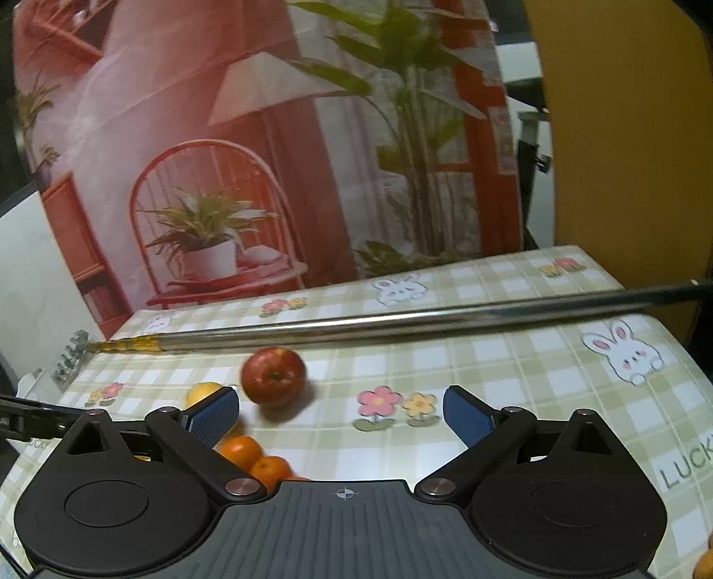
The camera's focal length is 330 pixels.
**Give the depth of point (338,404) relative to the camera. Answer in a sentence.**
From where the picture was taken, point (338,404) is about 31.9 cm away.

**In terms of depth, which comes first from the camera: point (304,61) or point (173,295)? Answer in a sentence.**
For point (304,61) versus point (173,295), closer to the camera is point (304,61).

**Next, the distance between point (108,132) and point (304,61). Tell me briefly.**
Straight-line distance, point (108,132) to point (304,61): 49.2 cm.

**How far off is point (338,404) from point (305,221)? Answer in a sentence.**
In the real scene, point (305,221) and point (338,404) are separated by 47.7 cm, point to point.

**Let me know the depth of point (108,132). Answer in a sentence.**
Seen from the camera, point (108,132) lies at a depth of 56.0 cm.

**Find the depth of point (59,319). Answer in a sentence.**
The estimated depth of point (59,319) from the camera is 101.9 cm.

